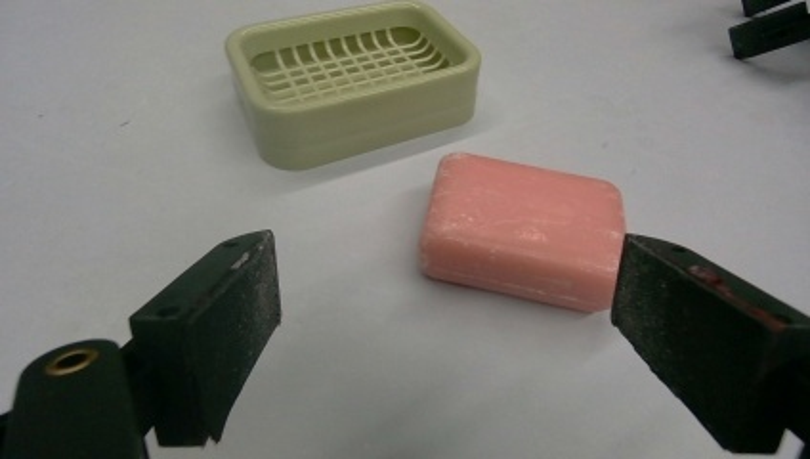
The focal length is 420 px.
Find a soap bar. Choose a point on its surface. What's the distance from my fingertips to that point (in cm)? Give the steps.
Where the fingertips would meet: at (440, 257), depth ≈ 11.4 cm
Soap bar: at (522, 230), depth ≈ 15.0 cm
Forward = object depth − fingertip depth = 15.0 − 11.4 = 3.6 cm
Right of the fingertips ≈ 3.3 cm
Down from the fingertips ≈ -0.7 cm
Distance = √(forward² + right² + down²) = √(3.6² + 3.3² + (-0.7)²) = 4.9 cm
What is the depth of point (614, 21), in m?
0.323
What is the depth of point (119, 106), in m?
0.226
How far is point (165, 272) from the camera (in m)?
0.165
